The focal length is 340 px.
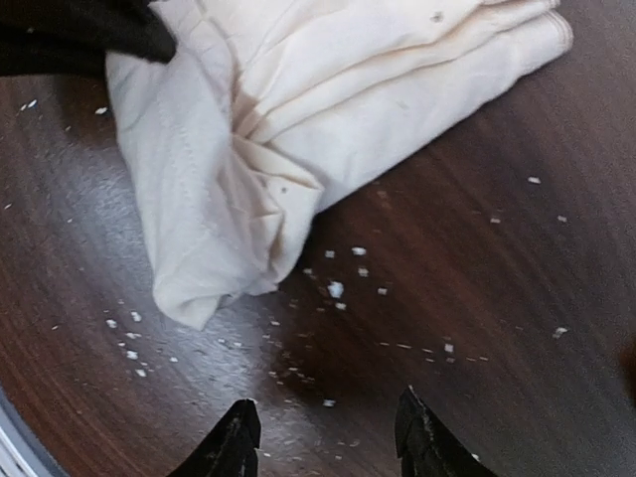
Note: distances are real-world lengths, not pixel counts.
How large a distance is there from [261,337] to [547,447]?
0.494 feet

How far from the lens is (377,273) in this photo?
11.7 cm

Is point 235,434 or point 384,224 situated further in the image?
point 384,224

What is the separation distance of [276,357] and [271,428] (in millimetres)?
32

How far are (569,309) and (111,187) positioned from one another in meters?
0.199

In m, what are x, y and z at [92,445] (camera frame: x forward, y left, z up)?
(0.115, 0.111, -0.101)

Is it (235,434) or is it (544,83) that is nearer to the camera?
(235,434)

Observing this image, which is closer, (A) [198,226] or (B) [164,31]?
(A) [198,226]

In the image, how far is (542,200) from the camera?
118 millimetres

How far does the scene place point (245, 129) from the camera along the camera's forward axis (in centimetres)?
10.4

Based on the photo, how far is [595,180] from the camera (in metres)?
0.119

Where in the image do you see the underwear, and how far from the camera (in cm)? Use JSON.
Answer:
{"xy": [268, 130], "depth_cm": 10.4}

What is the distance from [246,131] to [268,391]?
0.093 meters

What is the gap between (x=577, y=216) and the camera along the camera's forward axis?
0.119 metres

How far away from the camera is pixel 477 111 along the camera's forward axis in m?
0.117

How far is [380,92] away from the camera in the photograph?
0.340ft

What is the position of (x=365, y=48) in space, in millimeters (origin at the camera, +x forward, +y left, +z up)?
(97, -14, 60)

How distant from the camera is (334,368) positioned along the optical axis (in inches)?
4.60
